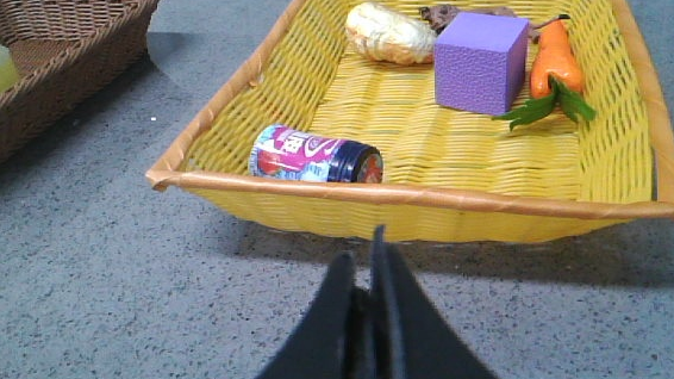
> If you ran np.fliplr on the photo, which side would the yellow basket near (465, 179) appear on, left or right?
1) right 2) left
2
> If the purple block near (481, 50) drifted to the left in the image and the small can near (291, 154) didn't move, would the two get closer horizontally?
1) no 2) yes
2
> Where, right or left, would the purple block near (481, 50) be in a left-right mirrored copy of the picture?
1) right 2) left
2
> Which vertical edge of the frame is not the closest one to the yellow basket near (465, 179), left or right?
1) right 2) left
2
